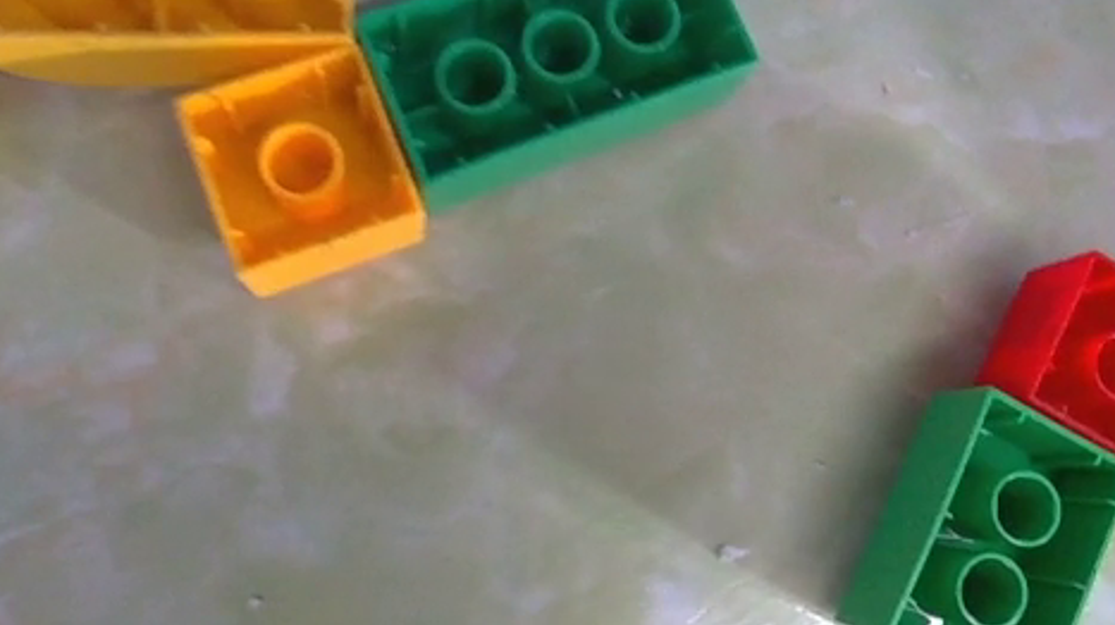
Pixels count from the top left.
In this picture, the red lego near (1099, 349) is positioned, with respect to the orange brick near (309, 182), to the right.
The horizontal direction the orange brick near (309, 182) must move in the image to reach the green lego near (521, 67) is right.
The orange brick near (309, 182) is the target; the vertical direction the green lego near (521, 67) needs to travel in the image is down.
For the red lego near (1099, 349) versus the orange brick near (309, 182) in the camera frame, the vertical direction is down.
